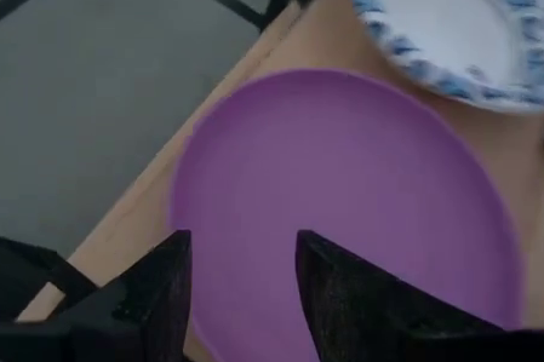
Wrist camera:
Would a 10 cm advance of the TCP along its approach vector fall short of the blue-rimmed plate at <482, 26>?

yes

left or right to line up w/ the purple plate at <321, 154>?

right

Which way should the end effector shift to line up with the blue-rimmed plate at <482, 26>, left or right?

right

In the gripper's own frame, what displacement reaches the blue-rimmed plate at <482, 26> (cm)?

19.5 cm right, then 6.7 cm up, then 22.5 cm forward

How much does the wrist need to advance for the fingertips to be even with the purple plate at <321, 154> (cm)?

approx. 13.5 cm

